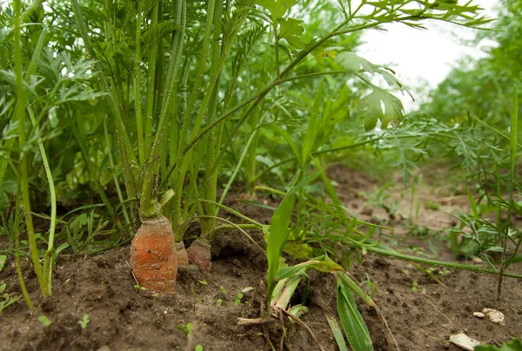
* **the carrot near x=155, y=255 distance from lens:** 520mm.
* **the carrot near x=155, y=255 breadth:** 34mm.
